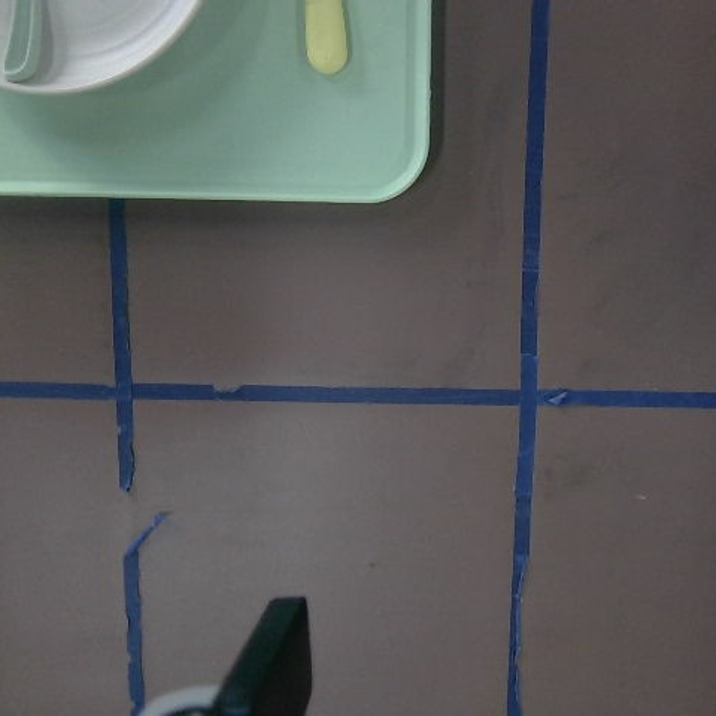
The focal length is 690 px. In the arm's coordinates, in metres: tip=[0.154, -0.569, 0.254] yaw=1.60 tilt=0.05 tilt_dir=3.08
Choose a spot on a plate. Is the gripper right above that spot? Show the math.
Plate: pixel (97, 41)
Where the gripper would land: (486, 431)
Offset right in the picture ≈ -0.211 m
Offset up in the picture ≈ 0.226 m
Picture right, in the arm's axes = (cos(yaw), sin(yaw)) = (cos(1.60), sin(1.60)) = (-0.029, 1.000)
Picture up, in the arm's axes = (-sin(yaw), cos(yaw)) = (-1.000, -0.029)
Move = offset right × picture right + offset up × picture up = -0.211 × (-0.029, 1.000) + 0.226 × (-1.000, -0.029) = (-0.220, -0.218) m
Target = tip + move = (0.154, -0.569) + (-0.220, -0.218) = (-0.066, -0.787) m
Length of the move = √((-0.220)² + (-0.218)²) = 0.310 m
Lined up (within 0.02 m)? 0.310 ≥ 0.02, so no
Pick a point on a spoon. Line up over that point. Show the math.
Spoon: pixel (21, 58)
Where the gripper would land: (486, 431)
Offset right in the picture ≈ -0.254 m
Offset up in the picture ≈ 0.218 m
Picture right, in the arm's axes = (cos(yaw), sin(yaw)) = (cos(1.60), sin(1.60)) = (-0.029, 1.000)
Picture up, in the arm's axes = (-sin(yaw), cos(yaw)) = (-1.000, -0.029)
Move = offset right × picture right + offset up × picture up = -0.254 × (-0.029, 1.000) + 0.218 × (-1.000, -0.029) = (-0.211, -0.260) m
Target = tip + move = (0.154, -0.569) + (-0.211, -0.260) = (-0.057, -0.829) m
Length of the move = √((-0.211)² + (-0.260)²) = 0.335 m
Lined up before the move (within 0.02 m)? 0.335 ≥ 0.02, so no
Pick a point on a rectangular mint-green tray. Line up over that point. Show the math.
Rectangular mint-green tray: pixel (230, 118)
Where the gripper would land: (486, 431)
Offset right in the picture ≈ -0.141 m
Offset up in the picture ≈ 0.184 m
Picture right, in the arm's axes = (cos(yaw), sin(yaw)) = (cos(1.60), sin(1.60)) = (-0.029, 1.000)
Picture up, in the arm's axes = (-sin(yaw), cos(yaw)) = (-1.000, -0.029)
Move = offset right × picture right + offset up × picture up = -0.141 × (-0.029, 1.000) + 0.184 × (-1.000, -0.029) = (-0.180, -0.146) m
Target = tip + move = (0.154, -0.569) + (-0.180, -0.146) = (-0.026, -0.715) m
Length of the move = √((-0.180)² + (-0.146)²) = 0.232 m
Lined up before the move (within 0.02 m)? 0.232 ≥ 0.02, so no
